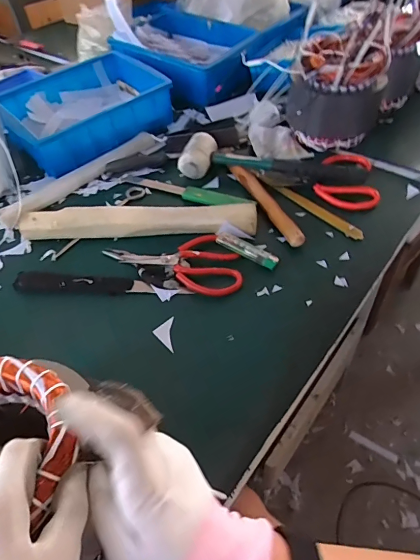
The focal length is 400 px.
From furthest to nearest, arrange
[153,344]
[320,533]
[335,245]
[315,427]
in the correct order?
[315,427], [320,533], [335,245], [153,344]

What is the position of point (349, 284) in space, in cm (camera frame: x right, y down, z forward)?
(17.4, 0.6, 50.6)

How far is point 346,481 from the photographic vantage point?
3.326 feet

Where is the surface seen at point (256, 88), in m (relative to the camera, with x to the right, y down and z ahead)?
(0.088, -0.364, 0.766)

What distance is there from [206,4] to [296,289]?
2.319 ft

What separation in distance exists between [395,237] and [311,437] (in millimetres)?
730

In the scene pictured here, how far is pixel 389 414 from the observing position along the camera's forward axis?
1.109m

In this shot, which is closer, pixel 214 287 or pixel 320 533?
pixel 214 287

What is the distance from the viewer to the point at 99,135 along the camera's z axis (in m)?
0.686

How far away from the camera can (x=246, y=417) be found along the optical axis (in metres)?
0.414

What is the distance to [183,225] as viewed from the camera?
569 millimetres

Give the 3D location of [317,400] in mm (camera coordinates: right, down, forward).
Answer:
(210, 235, 788)

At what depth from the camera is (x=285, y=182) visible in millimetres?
627

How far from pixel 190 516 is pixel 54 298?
13.63 inches

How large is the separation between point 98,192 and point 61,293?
216 mm

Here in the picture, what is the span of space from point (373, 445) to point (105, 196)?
0.925 m

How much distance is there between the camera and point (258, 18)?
82.7 centimetres

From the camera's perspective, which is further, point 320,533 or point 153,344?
point 320,533

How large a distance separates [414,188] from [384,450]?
0.754 m

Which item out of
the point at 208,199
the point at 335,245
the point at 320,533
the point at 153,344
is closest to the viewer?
the point at 153,344

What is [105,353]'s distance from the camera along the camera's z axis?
1.503 feet

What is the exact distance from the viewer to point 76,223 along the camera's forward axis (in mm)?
574
